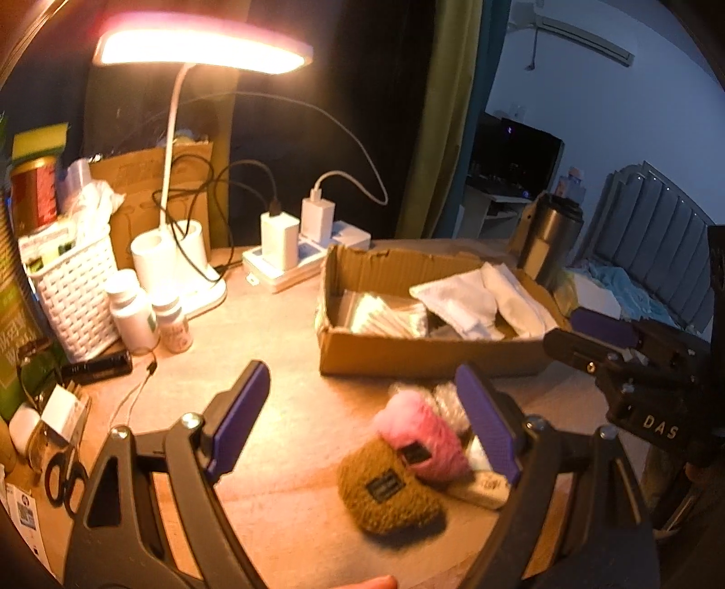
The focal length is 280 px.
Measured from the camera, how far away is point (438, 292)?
11.46 inches

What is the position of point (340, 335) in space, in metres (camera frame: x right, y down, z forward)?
(-0.014, 0.030, 0.197)

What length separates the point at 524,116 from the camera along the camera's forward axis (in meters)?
1.376

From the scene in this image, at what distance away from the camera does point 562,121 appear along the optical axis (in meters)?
1.249

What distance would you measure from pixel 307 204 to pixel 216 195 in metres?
0.163

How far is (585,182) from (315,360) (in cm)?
213.5

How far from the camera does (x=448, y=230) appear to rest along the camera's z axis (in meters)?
1.108

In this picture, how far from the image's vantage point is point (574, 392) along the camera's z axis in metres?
0.249

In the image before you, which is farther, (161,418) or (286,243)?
(286,243)

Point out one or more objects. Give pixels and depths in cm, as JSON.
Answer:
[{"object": "olive fuzzy pouch", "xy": [390, 490], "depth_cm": 14.0}, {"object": "bench", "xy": [271, 326], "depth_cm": 27.7}, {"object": "pink fuzzy pouch", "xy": [426, 435], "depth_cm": 14.9}]

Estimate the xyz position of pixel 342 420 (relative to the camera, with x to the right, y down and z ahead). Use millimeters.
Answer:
(-14, 102, 208)

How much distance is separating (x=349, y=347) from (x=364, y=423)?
2.58 inches

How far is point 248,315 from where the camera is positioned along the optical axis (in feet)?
0.932

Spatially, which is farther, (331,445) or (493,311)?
(493,311)

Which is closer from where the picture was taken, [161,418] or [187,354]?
[161,418]

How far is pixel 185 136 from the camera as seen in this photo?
0.254m

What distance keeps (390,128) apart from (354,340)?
0.917m

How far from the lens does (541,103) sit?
1274 millimetres
